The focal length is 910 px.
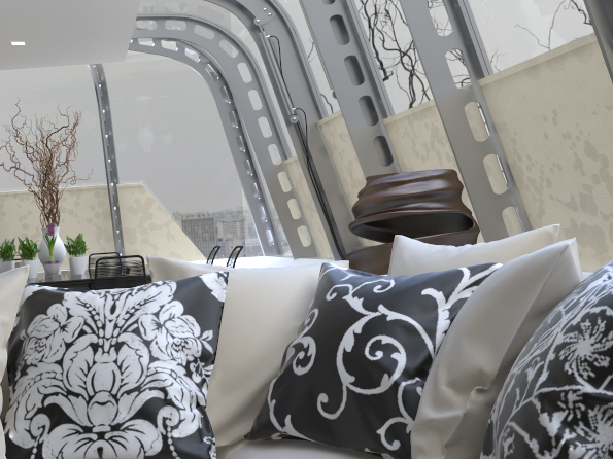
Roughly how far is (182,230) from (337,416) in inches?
365

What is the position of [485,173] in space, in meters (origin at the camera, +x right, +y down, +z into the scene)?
(0.95, -0.30, 4.84)

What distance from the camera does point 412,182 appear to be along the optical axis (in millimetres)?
3867

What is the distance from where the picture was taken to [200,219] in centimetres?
1120

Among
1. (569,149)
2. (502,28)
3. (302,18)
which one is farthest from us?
(302,18)

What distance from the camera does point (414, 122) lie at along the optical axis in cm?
578

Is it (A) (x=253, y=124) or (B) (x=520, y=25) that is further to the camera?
(A) (x=253, y=124)

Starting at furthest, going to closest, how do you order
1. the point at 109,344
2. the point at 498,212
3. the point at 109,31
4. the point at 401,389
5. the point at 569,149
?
the point at 109,31
the point at 498,212
the point at 569,149
the point at 109,344
the point at 401,389

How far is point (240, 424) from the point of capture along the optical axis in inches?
93.8

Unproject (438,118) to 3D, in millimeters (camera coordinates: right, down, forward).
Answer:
(784, -660, 5424)

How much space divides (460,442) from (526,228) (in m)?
3.26

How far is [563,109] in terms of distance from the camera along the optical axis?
13.6 feet

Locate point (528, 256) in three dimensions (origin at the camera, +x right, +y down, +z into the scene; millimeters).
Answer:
(428, 52, 1777)

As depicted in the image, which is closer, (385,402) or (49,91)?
(385,402)

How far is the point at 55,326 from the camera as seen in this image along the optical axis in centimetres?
227

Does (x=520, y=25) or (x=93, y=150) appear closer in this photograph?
(x=520, y=25)

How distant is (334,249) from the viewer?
7.83m

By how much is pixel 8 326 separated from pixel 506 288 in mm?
1244

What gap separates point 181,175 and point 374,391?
9175mm

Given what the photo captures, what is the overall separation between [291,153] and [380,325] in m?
7.11

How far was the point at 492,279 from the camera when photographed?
1.84m

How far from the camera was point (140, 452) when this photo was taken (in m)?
2.10

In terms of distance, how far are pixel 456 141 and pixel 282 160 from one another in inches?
182
